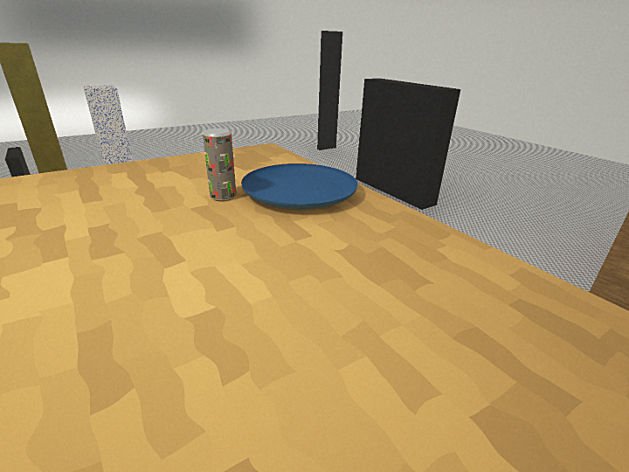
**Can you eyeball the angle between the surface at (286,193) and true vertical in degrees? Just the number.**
90

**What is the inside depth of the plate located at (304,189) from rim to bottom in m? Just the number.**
0.022

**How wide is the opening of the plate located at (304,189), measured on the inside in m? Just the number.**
0.243

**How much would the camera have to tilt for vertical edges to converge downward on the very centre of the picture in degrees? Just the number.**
61

